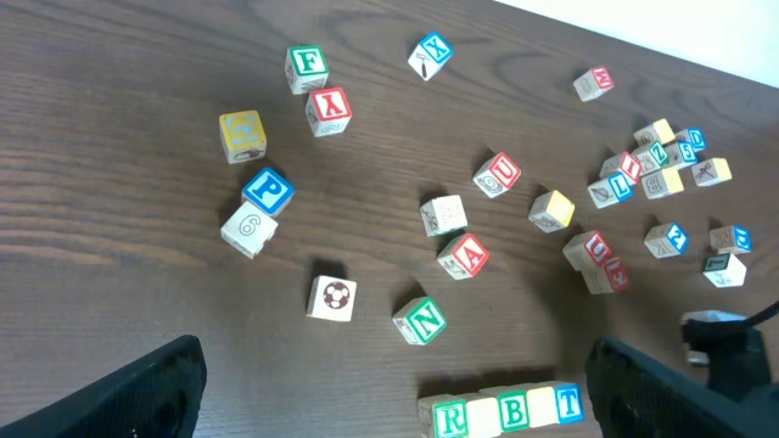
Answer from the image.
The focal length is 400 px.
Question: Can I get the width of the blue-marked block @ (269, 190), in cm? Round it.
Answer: Around 3 cm, I'd say.

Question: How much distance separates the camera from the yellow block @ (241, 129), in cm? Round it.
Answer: The depth is 31 cm.

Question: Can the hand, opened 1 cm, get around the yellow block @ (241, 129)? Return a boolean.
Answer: False

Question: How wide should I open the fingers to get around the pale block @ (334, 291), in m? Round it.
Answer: Approximately 0.03 m.

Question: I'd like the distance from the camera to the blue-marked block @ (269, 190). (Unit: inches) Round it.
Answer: About 12 in from the camera.

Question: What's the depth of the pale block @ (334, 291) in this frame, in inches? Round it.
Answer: Close to 12 in.

